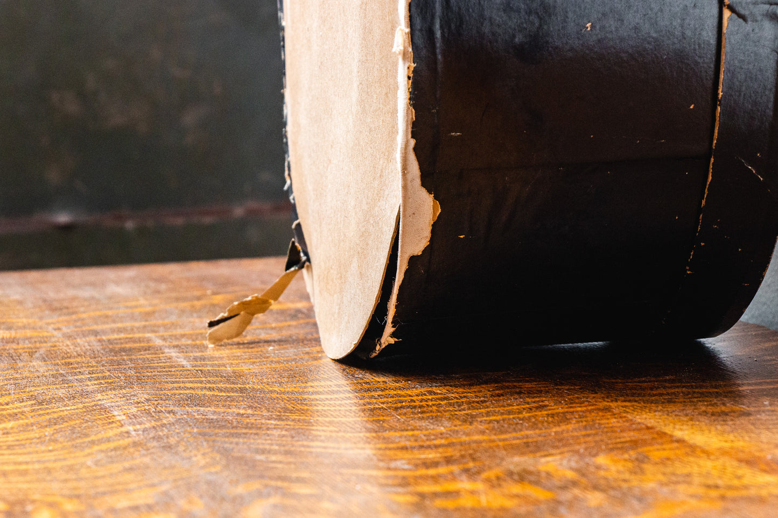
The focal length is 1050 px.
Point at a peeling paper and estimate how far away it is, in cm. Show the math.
Location: (254, 303)
Endpoints: (208, 345), (305, 256)
Span in the image = sqrt((305 - 208)^2 + (345 - 256)^2) = 132 px
True span: about 3.8 cm
Depth = focal length * true span / span in the image = 1050 * 3.8 / 132 = 30.2 cm
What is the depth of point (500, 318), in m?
0.26
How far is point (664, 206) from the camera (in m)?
0.25
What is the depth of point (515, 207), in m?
0.24
